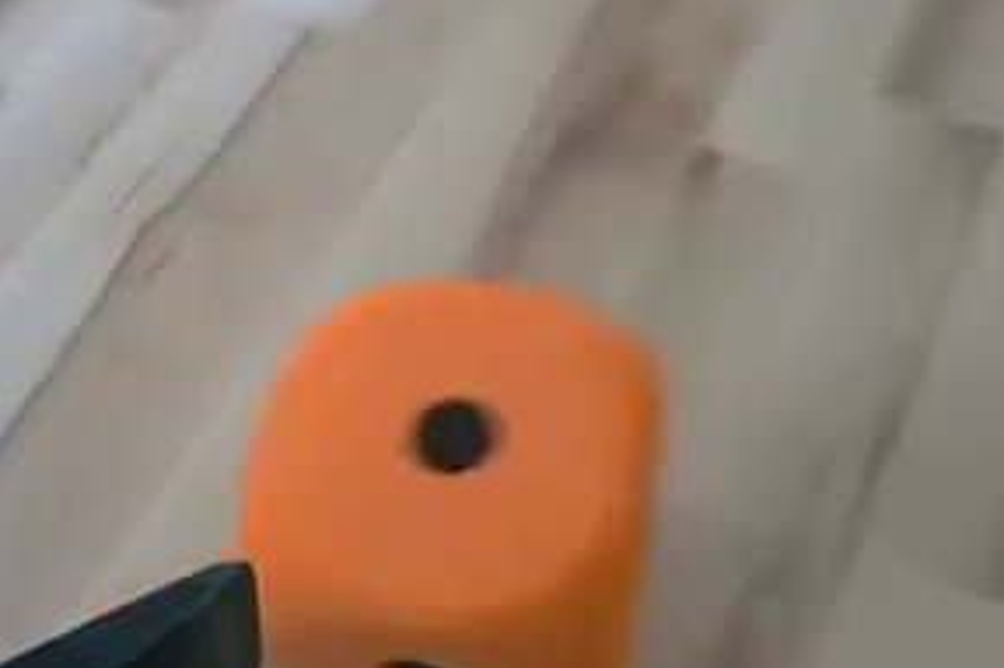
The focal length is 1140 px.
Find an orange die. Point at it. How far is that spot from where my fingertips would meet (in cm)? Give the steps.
Where the fingertips would meet: at (670, 602), depth: about 11.0 cm
Orange die: at (453, 463), depth: about 21.9 cm
Forward = object depth - fingertip depth = 21.9 - 11.0 = 10.9 cm
Right of the fingertips: about -3.2 cm
Down from the fingertips: about -0.8 cm
Total distance = sqrt(forward^2 + right^2 + down^2) = sqrt(10.9^2 + (-3.2)^2 + (-0.8)^2) = 11.4 cm
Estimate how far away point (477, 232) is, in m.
0.347
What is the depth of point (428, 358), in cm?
22.9
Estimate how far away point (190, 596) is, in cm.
9.5
